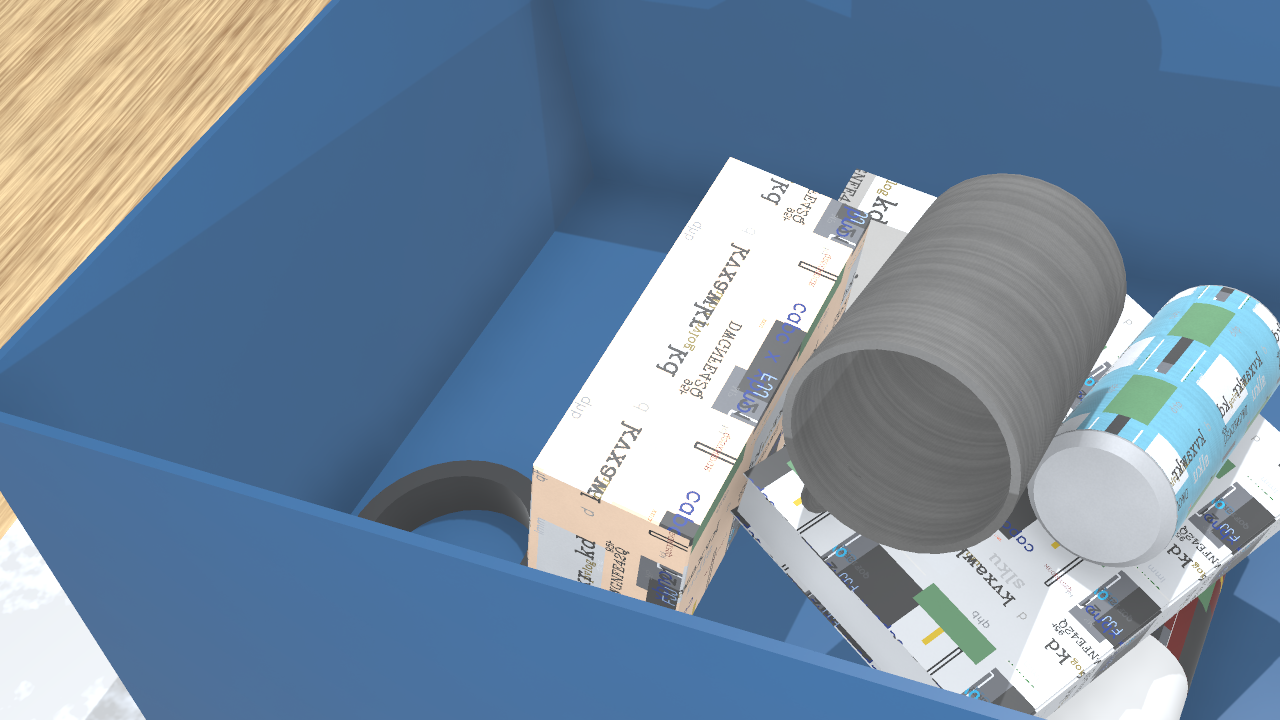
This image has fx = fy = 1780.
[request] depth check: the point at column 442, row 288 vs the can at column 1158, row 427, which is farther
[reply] The point at column 442, row 288.
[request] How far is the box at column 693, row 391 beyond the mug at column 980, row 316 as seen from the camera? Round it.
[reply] 9 centimeters.
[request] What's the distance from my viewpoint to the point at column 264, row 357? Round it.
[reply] 75 centimeters.
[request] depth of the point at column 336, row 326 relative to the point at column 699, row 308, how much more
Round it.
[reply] 15 centimeters.
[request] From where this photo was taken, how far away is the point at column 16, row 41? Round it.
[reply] 243 centimeters.
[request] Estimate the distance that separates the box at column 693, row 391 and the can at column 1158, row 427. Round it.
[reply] 16 centimeters.
